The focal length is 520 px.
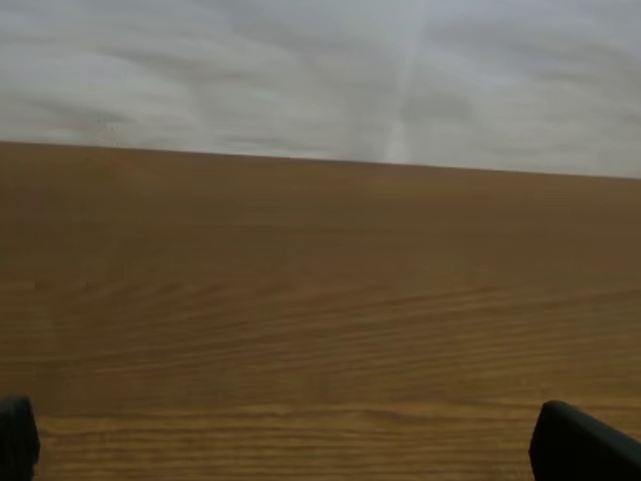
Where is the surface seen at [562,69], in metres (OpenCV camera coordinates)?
(0.292, -0.208, 0.647)

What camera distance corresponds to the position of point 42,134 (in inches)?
22.17

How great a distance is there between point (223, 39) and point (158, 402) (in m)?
0.404

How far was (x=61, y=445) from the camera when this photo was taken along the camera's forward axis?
26.2 cm

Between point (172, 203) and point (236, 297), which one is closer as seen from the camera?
point (236, 297)

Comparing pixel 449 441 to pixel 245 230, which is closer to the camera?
pixel 449 441

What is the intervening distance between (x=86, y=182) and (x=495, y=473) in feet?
1.440

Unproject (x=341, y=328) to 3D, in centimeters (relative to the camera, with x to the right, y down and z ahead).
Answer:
(1.4, 6.5, 38.2)

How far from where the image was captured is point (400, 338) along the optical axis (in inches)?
15.14

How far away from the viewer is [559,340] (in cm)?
41.6

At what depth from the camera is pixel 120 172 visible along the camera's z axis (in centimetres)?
53.4

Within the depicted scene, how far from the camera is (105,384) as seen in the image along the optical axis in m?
0.301

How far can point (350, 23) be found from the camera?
1.868ft

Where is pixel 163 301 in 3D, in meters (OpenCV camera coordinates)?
(-0.117, 0.045, 0.372)

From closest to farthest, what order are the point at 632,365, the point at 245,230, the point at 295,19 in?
the point at 632,365
the point at 245,230
the point at 295,19

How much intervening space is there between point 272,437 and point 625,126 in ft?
2.152

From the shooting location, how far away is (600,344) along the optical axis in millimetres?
419

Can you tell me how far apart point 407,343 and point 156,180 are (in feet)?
1.019

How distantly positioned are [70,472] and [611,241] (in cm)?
56.2

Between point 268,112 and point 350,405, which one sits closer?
point 350,405

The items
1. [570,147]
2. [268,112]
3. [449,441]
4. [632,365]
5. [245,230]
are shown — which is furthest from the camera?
[570,147]

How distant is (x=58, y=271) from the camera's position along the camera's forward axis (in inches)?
15.03

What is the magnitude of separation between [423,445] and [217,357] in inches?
5.45
